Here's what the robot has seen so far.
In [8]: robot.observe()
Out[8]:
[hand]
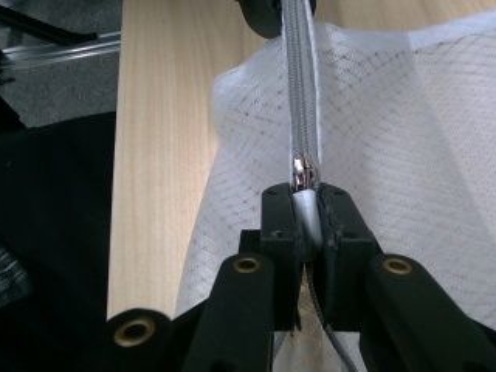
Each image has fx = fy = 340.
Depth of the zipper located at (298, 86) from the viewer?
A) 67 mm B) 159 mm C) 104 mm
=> C)
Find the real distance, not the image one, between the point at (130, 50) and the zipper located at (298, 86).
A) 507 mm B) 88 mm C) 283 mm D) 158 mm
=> D)
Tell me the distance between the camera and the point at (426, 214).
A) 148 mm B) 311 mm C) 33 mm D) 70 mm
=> A)
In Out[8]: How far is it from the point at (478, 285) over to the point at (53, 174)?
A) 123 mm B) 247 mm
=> B)
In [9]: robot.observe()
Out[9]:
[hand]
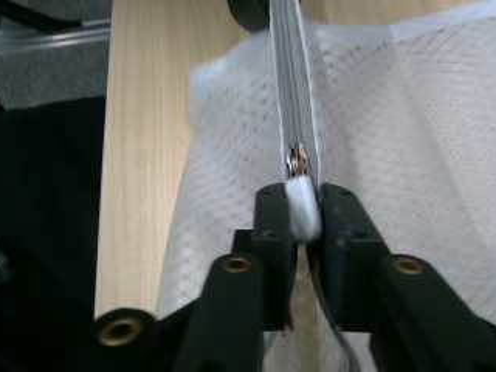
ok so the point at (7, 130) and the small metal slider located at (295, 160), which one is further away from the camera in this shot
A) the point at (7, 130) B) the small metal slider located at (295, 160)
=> A)
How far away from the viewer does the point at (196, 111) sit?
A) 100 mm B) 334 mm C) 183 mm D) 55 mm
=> C)
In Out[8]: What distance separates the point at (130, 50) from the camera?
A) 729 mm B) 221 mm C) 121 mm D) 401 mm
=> B)
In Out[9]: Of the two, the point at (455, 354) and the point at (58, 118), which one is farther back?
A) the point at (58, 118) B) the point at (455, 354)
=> A)
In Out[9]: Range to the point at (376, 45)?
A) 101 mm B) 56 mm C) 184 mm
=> C)
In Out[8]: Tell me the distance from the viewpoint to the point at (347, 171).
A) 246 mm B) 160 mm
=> B)
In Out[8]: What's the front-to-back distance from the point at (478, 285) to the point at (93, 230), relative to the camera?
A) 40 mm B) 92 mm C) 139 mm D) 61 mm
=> B)
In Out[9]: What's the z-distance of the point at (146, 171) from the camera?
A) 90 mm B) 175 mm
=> B)
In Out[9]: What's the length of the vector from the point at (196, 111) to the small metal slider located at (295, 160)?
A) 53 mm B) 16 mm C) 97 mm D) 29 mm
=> C)
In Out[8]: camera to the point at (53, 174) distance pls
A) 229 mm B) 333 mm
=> A)
